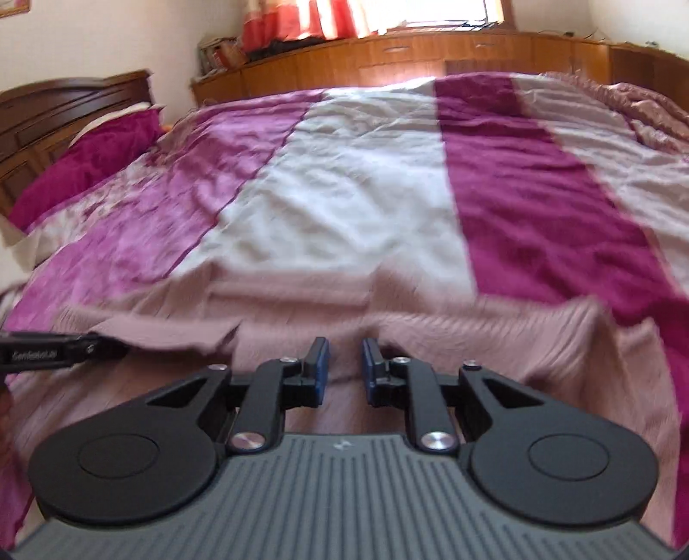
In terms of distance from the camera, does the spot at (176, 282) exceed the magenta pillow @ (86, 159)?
no
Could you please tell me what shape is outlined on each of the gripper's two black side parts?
A circle or oval
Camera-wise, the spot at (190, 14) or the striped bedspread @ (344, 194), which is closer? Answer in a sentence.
It looks like the striped bedspread @ (344, 194) is nearer.
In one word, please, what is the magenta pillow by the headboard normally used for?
Sleeping
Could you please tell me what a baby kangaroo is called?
A baby kangaroo is called a joey.
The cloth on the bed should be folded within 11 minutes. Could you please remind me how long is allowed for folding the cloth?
The cloth should be folded within 11 minutes.
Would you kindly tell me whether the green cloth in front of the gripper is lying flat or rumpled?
The cloth is pink, and it's rumpled.
